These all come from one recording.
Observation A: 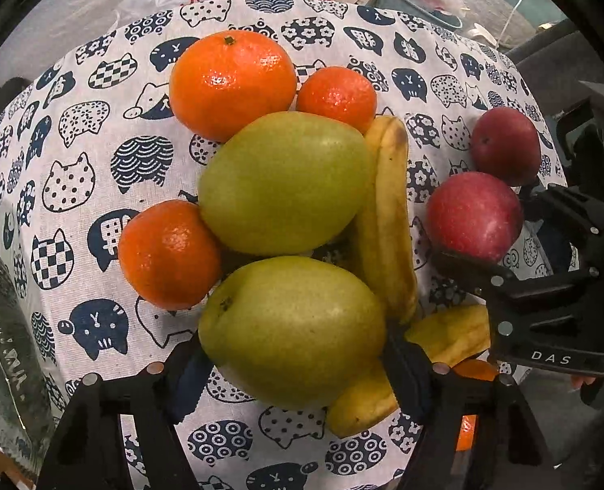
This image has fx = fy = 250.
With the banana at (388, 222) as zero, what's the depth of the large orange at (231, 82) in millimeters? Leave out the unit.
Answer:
-33
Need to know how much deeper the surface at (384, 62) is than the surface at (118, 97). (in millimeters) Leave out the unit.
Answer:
51
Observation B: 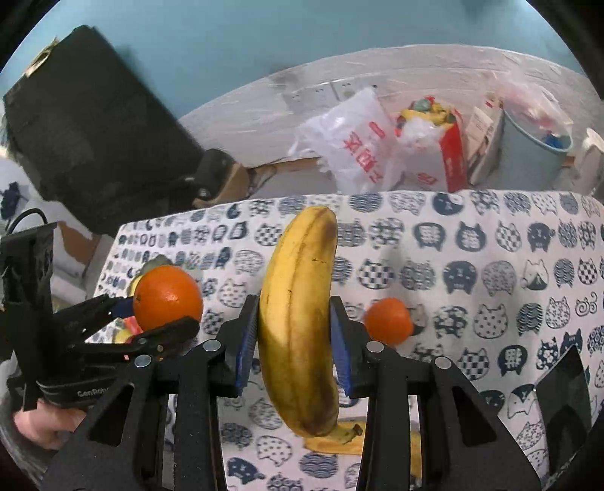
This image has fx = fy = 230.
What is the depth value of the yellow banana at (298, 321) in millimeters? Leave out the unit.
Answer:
99
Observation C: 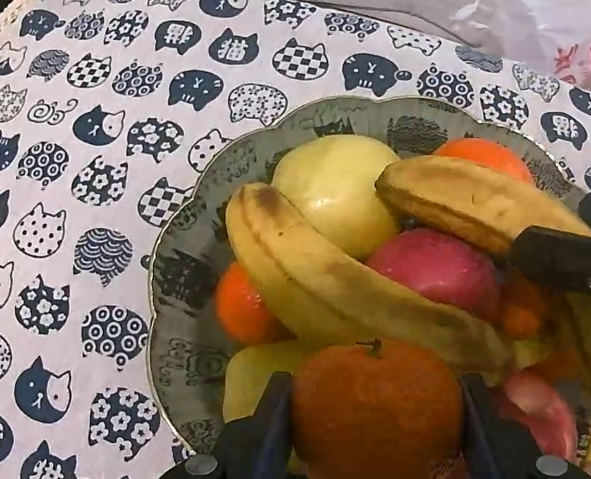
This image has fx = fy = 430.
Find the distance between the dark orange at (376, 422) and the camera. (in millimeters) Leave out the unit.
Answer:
88
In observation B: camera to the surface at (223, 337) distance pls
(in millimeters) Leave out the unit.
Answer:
85
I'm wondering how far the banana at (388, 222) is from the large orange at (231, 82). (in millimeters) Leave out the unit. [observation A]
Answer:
99
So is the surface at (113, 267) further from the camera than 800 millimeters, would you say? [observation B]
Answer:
No
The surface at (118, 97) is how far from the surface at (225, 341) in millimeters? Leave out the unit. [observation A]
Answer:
167
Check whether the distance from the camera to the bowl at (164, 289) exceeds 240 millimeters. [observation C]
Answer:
No
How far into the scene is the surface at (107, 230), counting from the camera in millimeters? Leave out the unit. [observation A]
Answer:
106
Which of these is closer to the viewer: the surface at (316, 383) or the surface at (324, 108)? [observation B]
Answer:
surface at (316, 383)
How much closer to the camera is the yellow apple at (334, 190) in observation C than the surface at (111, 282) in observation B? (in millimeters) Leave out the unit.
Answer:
326
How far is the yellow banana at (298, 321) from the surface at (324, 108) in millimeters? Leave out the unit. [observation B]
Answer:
754
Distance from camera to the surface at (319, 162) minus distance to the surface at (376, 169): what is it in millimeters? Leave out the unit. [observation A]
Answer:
-36
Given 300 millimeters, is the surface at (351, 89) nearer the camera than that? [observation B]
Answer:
No
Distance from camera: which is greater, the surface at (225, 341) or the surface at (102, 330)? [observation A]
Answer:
surface at (102, 330)
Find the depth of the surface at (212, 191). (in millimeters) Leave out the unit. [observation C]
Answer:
216
